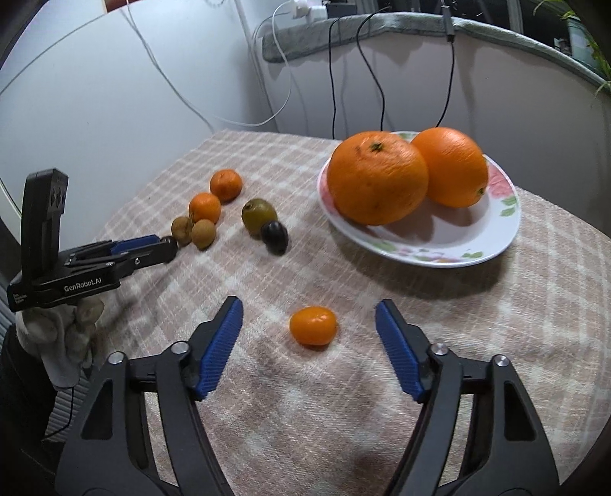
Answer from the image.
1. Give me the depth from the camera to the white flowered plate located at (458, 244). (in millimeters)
143 mm
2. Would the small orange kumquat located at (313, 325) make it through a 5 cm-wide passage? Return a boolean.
True
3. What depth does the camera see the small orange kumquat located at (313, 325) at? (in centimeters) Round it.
13 cm
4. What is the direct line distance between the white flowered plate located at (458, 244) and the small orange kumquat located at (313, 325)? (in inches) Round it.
5 in
